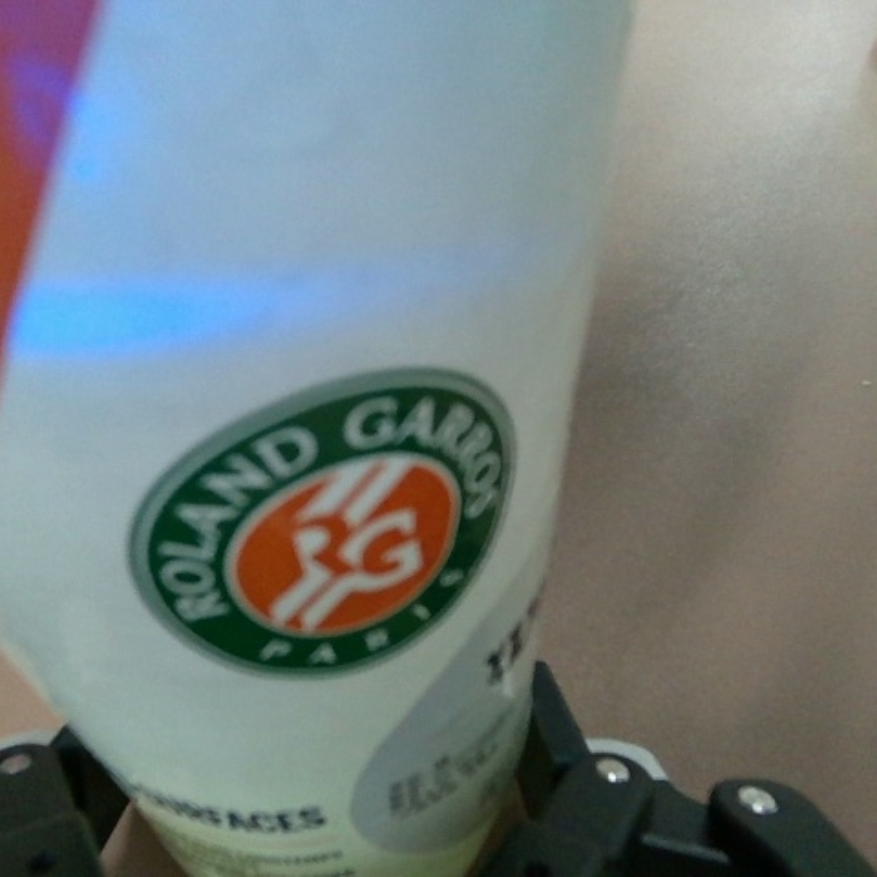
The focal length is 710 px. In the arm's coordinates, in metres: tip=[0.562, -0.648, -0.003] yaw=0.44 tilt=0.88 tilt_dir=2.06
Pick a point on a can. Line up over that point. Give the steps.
Can: at (322, 366)
Spot straight below the gripper: (335, 714)
Error right in the picture ≈ 0.015 m
Error up in the picture ≈ -0.027 m, after correcting for the viewing angle (in raw pixels, the point is above the landing spot)
Picture right, in the arm's axes = (cos(yaw), sin(yaw)) = (cos(0.44), sin(0.44)) = (0.905, 0.426)
Picture up, in the arm's axes = (-sin(yaw), cos(yaw)) = (-0.426, 0.905)
Move = error right * picture right + error up * picture up = 0.015 * (0.905, 0.426) + (-0.027) * (-0.426, 0.905) = (0.025, -0.018) m
Target = tip + move = (0.562, -0.648) + (0.025, -0.018) = (0.587, -0.666) m
Length of the move = sqrt(0.025^2 + (-0.018)^2) = 0.031 m
Lined up already (within 0.02 m)? 0.031 >= 0.02, so no
